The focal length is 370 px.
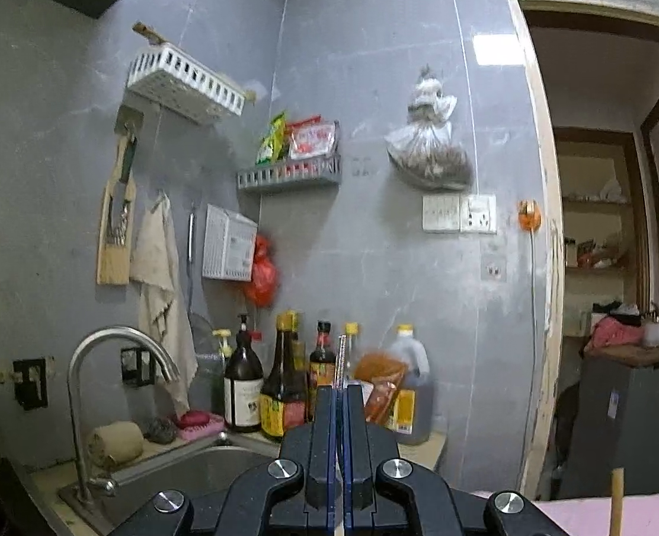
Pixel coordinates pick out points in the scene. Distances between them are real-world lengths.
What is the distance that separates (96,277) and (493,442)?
0.894 m

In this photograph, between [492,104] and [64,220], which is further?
[492,104]

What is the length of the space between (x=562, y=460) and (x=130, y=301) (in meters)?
1.870

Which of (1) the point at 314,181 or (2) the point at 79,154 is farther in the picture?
(1) the point at 314,181

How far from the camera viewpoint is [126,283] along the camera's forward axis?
1.992 ft

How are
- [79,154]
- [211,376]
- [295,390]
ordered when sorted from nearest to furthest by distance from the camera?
[79,154] → [295,390] → [211,376]

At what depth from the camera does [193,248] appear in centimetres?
78.5

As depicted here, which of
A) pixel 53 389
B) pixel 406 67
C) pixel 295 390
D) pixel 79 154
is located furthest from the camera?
pixel 406 67

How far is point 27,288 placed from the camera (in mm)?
431

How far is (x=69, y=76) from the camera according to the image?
0.465m

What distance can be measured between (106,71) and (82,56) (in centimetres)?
6.7

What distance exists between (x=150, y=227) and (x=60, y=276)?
215 millimetres

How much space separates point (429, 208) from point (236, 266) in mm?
463

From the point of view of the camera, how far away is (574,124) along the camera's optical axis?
1685 mm

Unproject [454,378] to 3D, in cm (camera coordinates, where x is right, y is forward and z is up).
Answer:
(28.1, 75.7, -24.5)

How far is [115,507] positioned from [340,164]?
2.952 ft

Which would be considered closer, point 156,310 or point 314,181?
point 156,310

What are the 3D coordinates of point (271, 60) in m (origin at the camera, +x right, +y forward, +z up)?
(-0.187, 1.040, 0.681)

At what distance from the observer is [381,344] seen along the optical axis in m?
0.834

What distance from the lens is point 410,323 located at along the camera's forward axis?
2.661ft

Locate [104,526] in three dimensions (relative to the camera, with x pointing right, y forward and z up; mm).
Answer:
(-295, 311, -321)

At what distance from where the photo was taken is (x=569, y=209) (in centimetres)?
180.7

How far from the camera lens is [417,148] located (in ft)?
2.451
